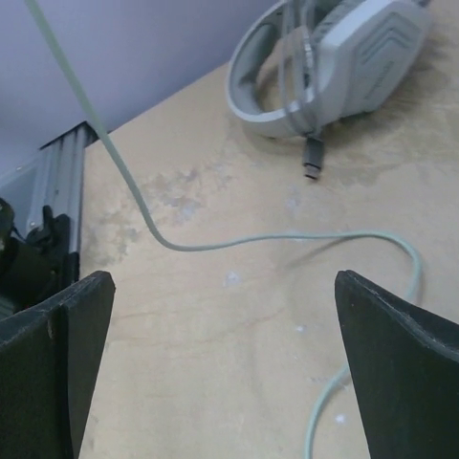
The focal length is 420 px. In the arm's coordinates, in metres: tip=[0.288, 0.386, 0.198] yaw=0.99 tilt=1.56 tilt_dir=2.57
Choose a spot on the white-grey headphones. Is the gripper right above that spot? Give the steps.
White-grey headphones: pixel (361, 45)
Spot straight below the gripper: (348, 407)
Gap right in the picture ≈ 0.080 m
Gap up in the picture ≈ 0.253 m
Picture right, in the arm's axes = (cos(yaw), sin(yaw)) = (cos(0.99), sin(0.99)) = (0.549, 0.836)
Picture up, in the arm's axes = (-sin(yaw), cos(yaw)) = (-0.836, 0.549)
Move = gap right × picture right + gap up × picture up = 0.080 × (0.549, 0.836) + 0.253 × (-0.836, 0.549) = (-0.168, 0.206) m
New position = tip + move = (0.288, 0.386) + (-0.168, 0.206) = (0.120, 0.592) m
Length of the move = √((-0.168)² + 0.206²) = 0.266 m
Lined up (within 0.02 m)? 0.266 ≥ 0.02, so no
